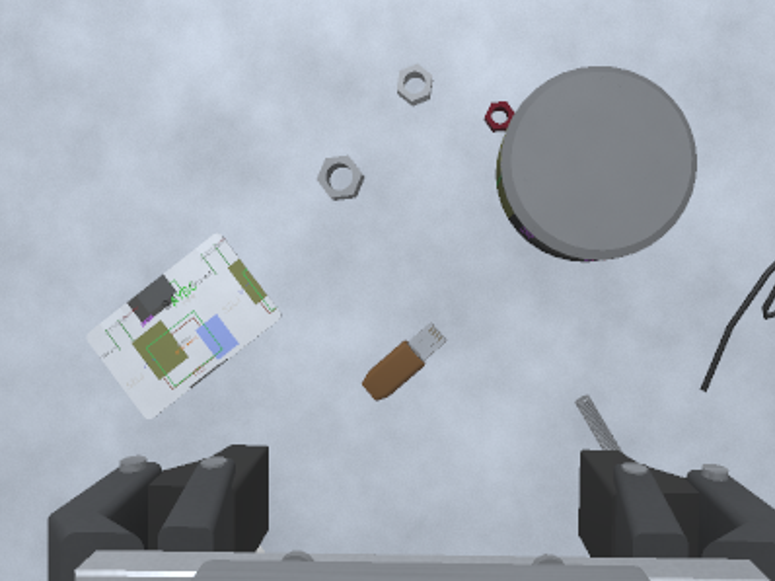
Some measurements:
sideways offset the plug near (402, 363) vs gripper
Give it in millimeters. Left 11 millimeters
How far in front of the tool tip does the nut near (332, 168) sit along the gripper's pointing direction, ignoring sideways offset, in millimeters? 155 millimeters
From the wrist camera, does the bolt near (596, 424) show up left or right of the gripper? Right
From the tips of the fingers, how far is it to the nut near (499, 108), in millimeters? 201 millimeters
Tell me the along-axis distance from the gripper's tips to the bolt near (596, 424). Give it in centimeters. 14.0 centimeters
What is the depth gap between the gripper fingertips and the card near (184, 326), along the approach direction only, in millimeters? 158 millimeters
